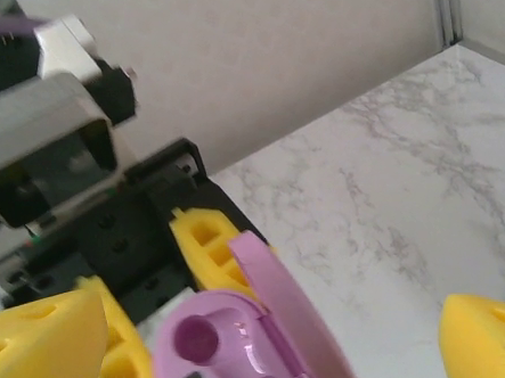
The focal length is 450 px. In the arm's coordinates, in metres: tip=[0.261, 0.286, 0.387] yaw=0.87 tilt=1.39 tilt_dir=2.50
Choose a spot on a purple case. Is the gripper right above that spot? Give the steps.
Purple case: at (255, 354)
Spot straight below the gripper: (305, 357)
Error right in the picture ≈ -0.021 m
Error up in the picture ≈ 0.015 m
Picture right, in the arm's axes = (cos(yaw), sin(yaw)) = (cos(0.87), sin(0.87)) = (0.645, 0.764)
Picture up, in the arm's axes = (-sin(yaw), cos(yaw)) = (-0.764, 0.645)
Move = error right × picture right + error up × picture up = -0.021 × (0.645, 0.764) + 0.015 × (-0.764, 0.645) = (-0.025, -0.006) m
New position = tip + move = (0.261, 0.286) + (-0.025, -0.006) = (0.236, 0.280) m
Distance to move = √((-0.025)² + (-0.006)²) = 0.026 m
Lined up (within 0.02 m)? 0.026 ≥ 0.02, so no
